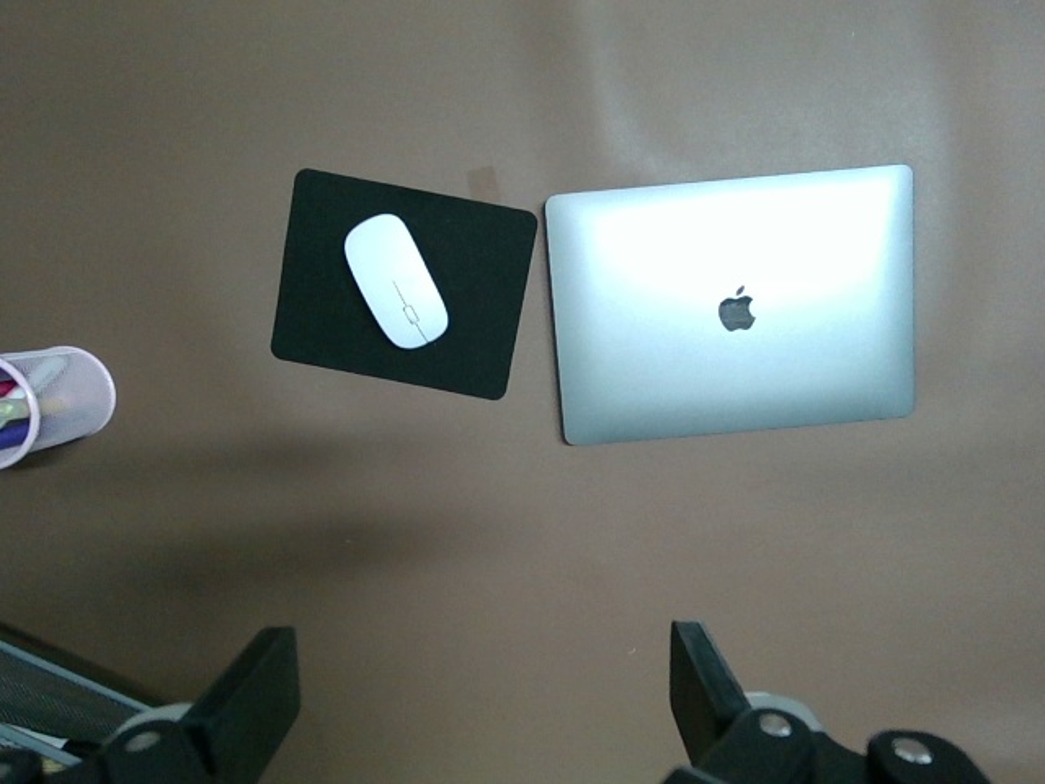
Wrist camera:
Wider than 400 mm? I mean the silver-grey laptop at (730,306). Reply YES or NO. NO
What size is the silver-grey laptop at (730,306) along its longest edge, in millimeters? The longest side of the silver-grey laptop at (730,306) is approximately 302 mm.
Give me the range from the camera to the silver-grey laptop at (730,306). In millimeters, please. The silver-grey laptop at (730,306) has a depth from the camera of 530 mm.
